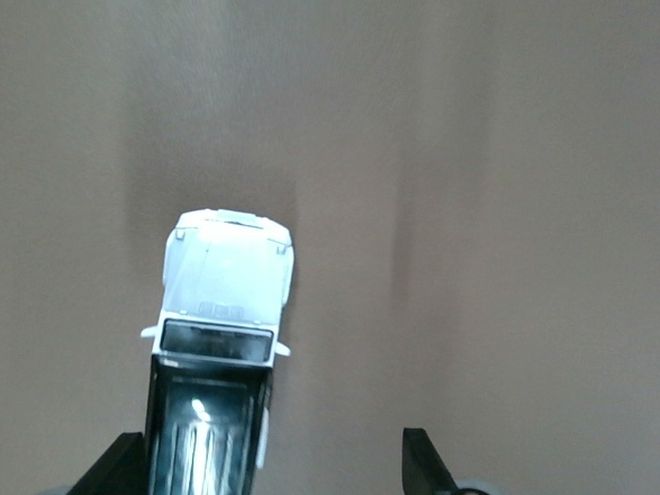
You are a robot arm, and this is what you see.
which way to nudge the arm for the white jeep toy at (222, 293), left or right Answer: My answer: left.
Gripper frame: the white jeep toy at (222, 293)'s up/down offset from the tool axis? Answer: 5.7 centimetres up in the tool frame.
